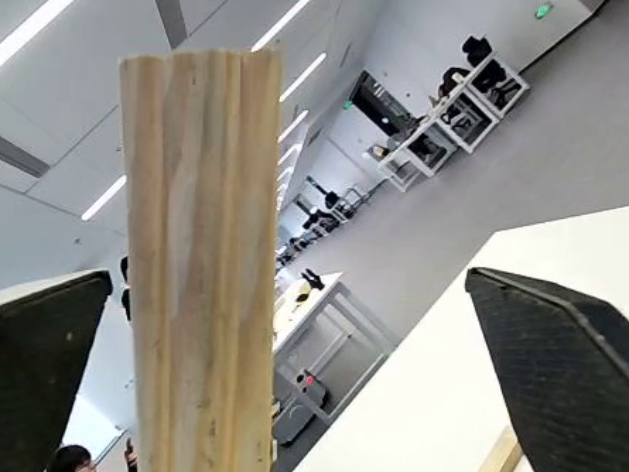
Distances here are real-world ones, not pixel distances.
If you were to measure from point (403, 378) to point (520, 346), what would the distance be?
2.144 feet

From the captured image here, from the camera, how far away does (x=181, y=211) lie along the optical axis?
0.310 feet

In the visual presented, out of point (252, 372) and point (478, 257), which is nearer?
point (252, 372)

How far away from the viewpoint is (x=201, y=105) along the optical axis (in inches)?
3.52

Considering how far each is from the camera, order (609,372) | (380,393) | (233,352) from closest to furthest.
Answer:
(609,372), (233,352), (380,393)

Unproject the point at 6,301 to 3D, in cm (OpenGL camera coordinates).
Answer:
(-5.0, -1.1, -6.5)

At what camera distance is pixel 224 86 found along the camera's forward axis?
0.094 metres

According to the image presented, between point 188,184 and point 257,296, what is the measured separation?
2.9cm

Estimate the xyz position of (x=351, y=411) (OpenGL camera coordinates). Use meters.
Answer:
(0.064, -0.307, -0.742)

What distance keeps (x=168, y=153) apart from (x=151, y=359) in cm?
4.7

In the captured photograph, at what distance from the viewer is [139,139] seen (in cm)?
9.1

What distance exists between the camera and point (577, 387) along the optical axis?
6.6 centimetres

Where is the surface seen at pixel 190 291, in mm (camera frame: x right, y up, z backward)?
(-28, -13, -94)

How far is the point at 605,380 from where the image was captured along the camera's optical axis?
6.1 centimetres

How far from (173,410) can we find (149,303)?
25 millimetres

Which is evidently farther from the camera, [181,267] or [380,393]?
[380,393]

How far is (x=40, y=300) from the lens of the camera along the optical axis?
2.80 inches

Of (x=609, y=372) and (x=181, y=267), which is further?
(x=181, y=267)

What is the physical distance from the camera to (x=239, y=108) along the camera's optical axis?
0.091 m

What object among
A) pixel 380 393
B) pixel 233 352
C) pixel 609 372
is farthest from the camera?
pixel 380 393

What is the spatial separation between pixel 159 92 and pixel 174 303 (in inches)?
1.80

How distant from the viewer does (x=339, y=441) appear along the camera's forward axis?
69.3 cm

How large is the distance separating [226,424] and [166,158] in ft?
0.196
